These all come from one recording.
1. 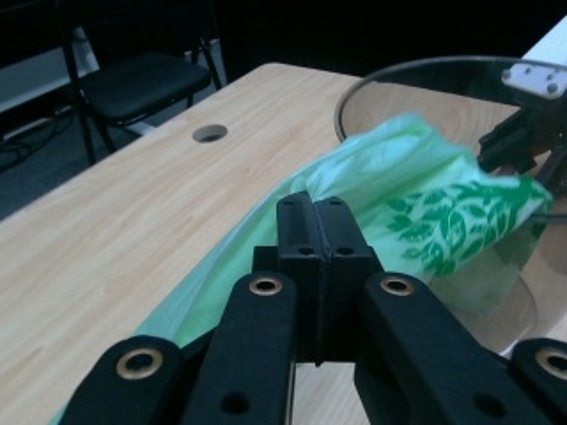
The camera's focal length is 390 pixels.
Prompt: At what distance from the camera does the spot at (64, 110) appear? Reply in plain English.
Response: Looks like 205.5 centimeters.

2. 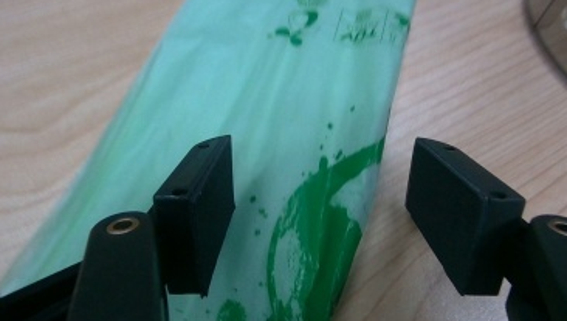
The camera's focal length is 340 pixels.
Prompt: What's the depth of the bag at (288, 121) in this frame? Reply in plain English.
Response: Around 12.4 centimeters.

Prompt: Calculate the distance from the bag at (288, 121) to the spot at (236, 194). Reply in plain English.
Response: I'd say 3.4 centimeters.

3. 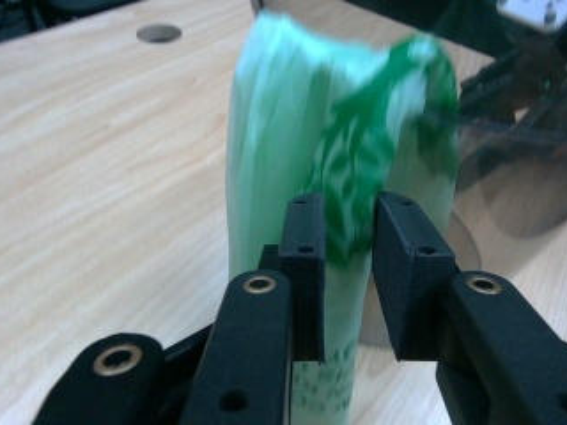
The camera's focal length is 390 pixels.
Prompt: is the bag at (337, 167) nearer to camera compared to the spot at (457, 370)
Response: no

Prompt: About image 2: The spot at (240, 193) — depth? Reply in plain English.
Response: Its depth is about 11.1 centimeters.

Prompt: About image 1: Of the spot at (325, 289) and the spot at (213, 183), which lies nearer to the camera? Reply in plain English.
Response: The spot at (325, 289) is closer to the camera.

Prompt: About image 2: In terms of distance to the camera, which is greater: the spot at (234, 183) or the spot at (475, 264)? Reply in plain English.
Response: Farther: the spot at (234, 183)

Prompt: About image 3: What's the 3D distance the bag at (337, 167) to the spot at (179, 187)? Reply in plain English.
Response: I get 20.9 centimeters.

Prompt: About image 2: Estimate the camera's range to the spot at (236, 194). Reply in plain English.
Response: Depth: 11.0 centimeters.

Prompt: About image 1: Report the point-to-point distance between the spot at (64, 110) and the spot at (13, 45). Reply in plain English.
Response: I get 51.6 centimeters.

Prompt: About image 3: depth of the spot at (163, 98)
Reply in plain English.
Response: I'd estimate 36.7 centimeters.

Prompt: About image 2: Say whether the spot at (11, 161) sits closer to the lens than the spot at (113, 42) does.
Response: yes

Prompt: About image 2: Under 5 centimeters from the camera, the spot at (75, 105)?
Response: no

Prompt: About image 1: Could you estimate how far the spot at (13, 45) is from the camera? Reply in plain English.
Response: About 156.4 centimeters.

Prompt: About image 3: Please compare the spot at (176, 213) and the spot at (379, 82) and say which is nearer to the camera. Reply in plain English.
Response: The spot at (379, 82) is closest.

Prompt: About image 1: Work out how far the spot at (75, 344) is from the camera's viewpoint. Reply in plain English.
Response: It's 30.1 centimeters away.

